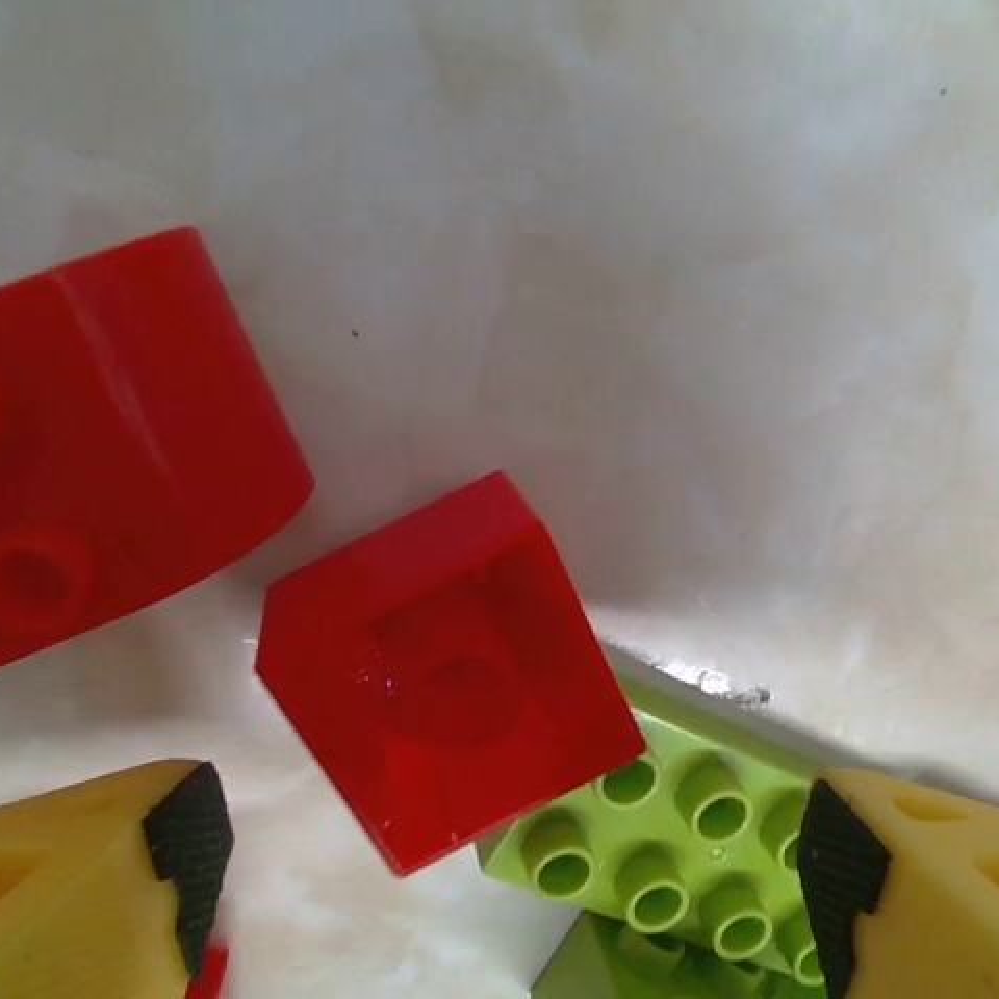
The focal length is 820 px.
Input: Suppose the image is rotated 180 degrees. Which of the rounded red brick seen at (x=40, y=467) or the small red brick seen at (x=436, y=667) would end up nearer the top edge?
Output: The small red brick
Input: To centre the light green brick seen at (x=685, y=831) in the frame, would a right or left pan of the camera help?
Output: Right
Input: To widen the gap between the small red brick seen at (x=436, y=667) and the rounded red brick seen at (x=40, y=467), which way in the picture should the small red brick seen at (x=436, y=667) be slid, right or left?
Output: Right
Input: If the small red brick seen at (x=436, y=667) tows the light green brick seen at (x=685, y=831) behind it, which way is the pair heading in the image, right or left?
Output: Left
Input: Would a sideways shift to the camera's right take the gripper away from or toward the rounded red brick seen at (x=40, y=467)?
Output: Away from
Input: Moving the light green brick seen at (x=685, y=831) and the rounded red brick seen at (x=40, y=467) only sideways so that one eclipses the other as seen from the camera, which gets eclipsed, the rounded red brick seen at (x=40, y=467) or the light green brick seen at (x=685, y=831)?
Output: The light green brick
